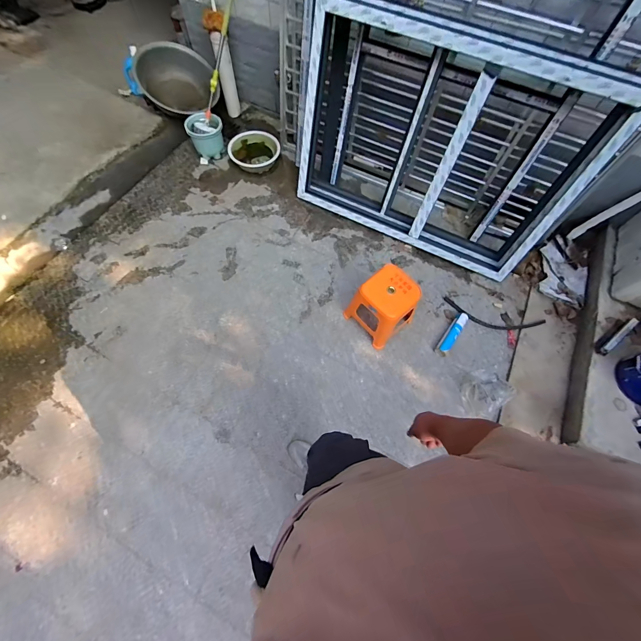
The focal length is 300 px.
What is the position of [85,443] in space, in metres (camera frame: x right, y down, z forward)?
(-1.144, 0.596, 1.469)

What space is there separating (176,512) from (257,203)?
183.4cm

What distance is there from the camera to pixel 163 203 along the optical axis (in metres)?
2.05

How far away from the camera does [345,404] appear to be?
1574 mm

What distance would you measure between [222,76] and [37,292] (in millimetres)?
1916

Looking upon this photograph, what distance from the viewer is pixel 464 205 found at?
6.631 feet

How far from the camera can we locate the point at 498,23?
1.47 meters

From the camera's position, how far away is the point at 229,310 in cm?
173.0

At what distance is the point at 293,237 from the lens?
196.5 cm

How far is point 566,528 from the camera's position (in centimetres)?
18.6

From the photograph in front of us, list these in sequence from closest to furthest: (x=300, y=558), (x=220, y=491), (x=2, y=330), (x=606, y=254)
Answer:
(x=300, y=558) < (x=220, y=491) < (x=2, y=330) < (x=606, y=254)

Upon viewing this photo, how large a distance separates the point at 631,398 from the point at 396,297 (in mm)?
1285

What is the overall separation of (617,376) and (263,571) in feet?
6.38

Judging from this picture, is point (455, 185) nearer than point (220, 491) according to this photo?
No

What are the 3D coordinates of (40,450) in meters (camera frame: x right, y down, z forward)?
(-1.348, 0.628, 1.454)

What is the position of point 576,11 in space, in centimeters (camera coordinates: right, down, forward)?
(109.2, -131.4, 128.7)

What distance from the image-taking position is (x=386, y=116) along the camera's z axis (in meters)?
1.89

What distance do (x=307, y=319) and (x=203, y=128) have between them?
1.57 m

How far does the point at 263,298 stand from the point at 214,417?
0.70 m

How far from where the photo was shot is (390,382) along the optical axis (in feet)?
5.34

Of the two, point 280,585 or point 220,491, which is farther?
point 220,491

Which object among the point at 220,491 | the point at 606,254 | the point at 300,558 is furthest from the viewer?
the point at 606,254
